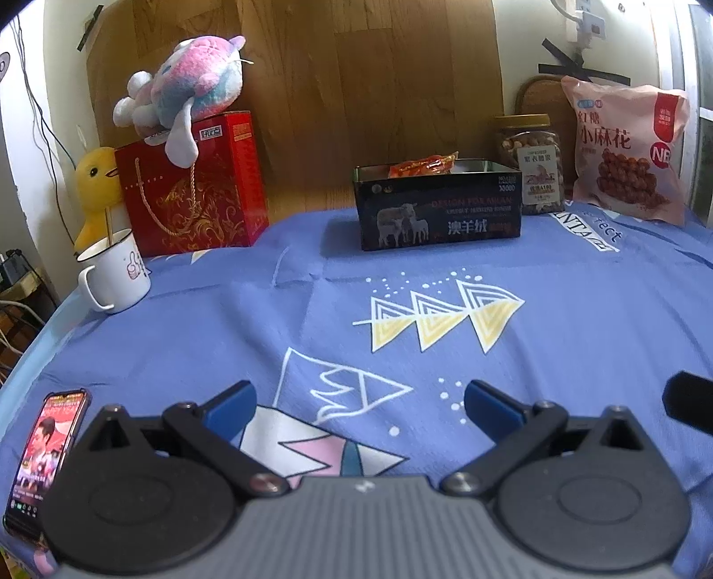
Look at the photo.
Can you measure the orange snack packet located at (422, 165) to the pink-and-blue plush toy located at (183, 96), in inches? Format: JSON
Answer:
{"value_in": 12.6}
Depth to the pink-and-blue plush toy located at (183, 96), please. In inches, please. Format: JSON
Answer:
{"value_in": 12.1}
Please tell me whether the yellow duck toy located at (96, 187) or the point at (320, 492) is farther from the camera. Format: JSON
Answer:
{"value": "yellow duck toy located at (96, 187)"}
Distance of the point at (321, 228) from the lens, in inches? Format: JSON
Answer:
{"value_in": 18.0}
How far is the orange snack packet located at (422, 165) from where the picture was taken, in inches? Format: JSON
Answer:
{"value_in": 15.0}
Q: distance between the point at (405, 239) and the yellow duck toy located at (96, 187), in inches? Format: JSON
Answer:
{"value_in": 18.8}
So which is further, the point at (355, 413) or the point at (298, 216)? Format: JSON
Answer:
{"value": "point at (298, 216)"}
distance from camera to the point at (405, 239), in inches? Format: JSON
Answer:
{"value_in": 14.9}
